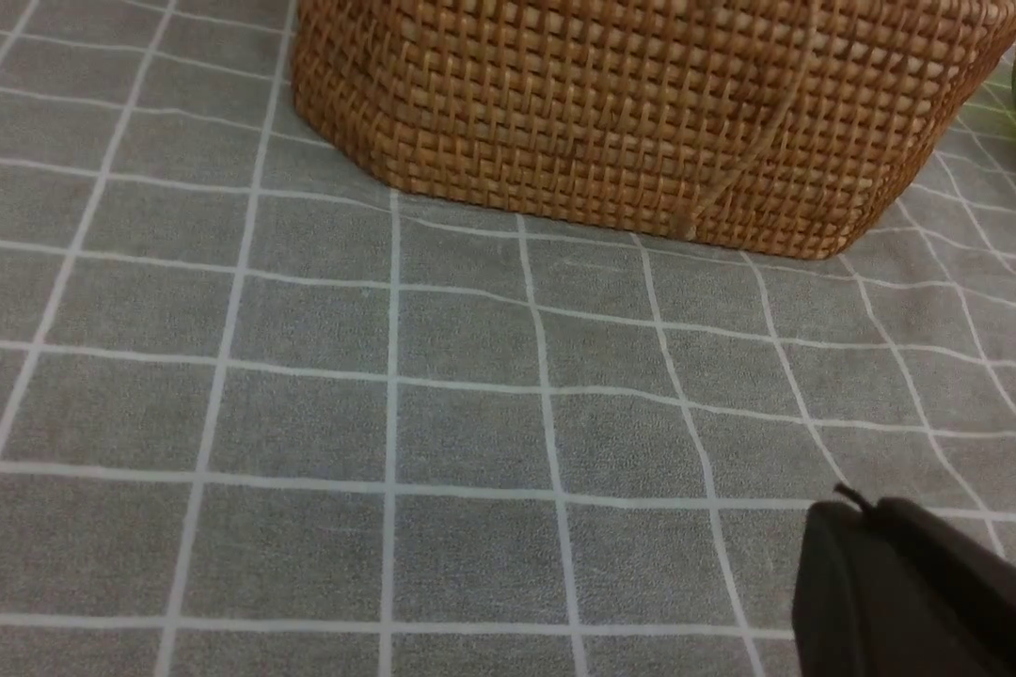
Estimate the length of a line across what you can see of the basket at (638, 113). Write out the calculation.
Actual size ≈ 24.4 cm
Edges: (314, 129), (945, 129)
Size in the image = 945 − 314 = 631 px
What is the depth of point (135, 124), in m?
0.314
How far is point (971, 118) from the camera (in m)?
0.561
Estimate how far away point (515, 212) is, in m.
0.335
